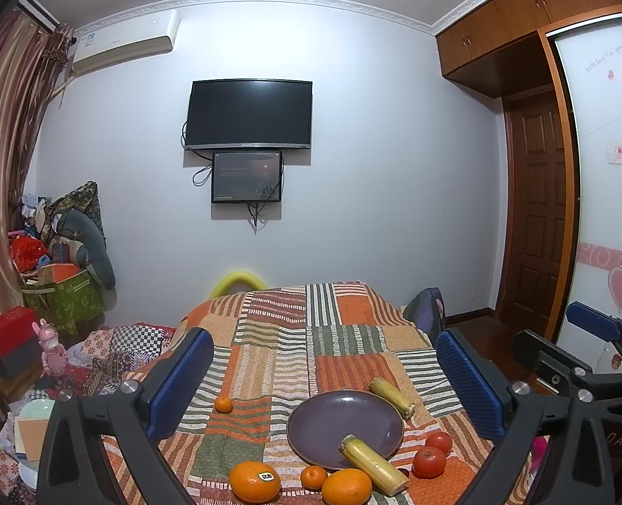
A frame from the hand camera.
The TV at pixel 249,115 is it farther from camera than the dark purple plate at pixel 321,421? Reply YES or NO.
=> YES.
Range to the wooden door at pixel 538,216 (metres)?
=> 1.509
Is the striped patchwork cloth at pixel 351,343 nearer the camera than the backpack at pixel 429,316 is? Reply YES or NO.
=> YES.
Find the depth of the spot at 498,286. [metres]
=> 1.963
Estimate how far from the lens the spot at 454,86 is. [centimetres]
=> 163.0
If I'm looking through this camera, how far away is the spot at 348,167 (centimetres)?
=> 159.3
